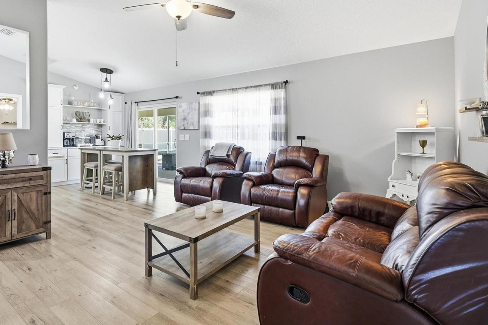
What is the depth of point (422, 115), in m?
3.373
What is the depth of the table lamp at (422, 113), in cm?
344.0
